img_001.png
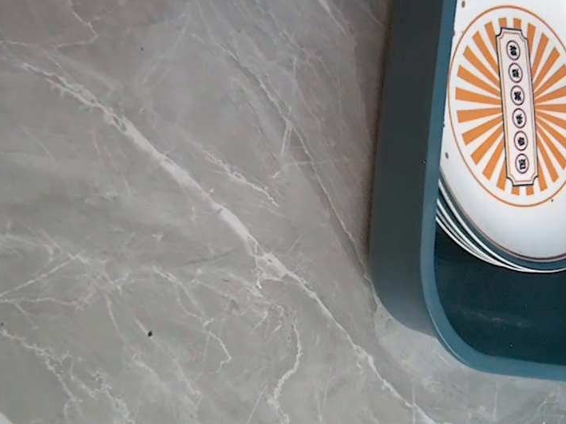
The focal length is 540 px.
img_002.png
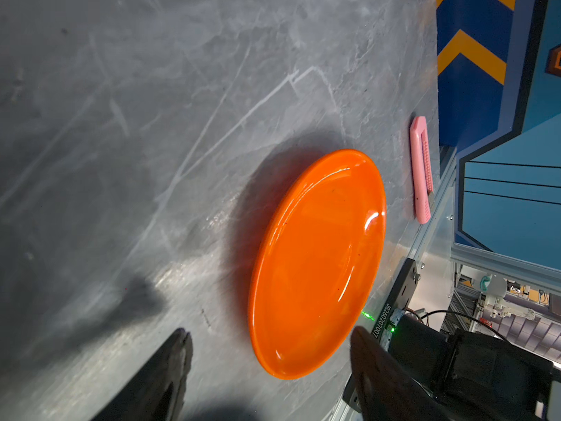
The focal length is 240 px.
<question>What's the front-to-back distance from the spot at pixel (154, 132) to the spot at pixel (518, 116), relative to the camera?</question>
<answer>25.7 centimeters.</answer>
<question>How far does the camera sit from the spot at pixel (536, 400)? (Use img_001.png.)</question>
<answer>35.3 centimeters.</answer>
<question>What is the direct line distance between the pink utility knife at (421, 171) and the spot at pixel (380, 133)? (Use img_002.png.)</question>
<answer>10.6 centimeters.</answer>
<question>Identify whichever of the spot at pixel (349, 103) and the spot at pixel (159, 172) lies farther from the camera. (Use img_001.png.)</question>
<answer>The spot at pixel (349, 103).</answer>
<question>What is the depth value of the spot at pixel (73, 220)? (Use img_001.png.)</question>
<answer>24.2 centimeters.</answer>
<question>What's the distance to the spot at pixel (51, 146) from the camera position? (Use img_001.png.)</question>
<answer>24.1 centimeters.</answer>
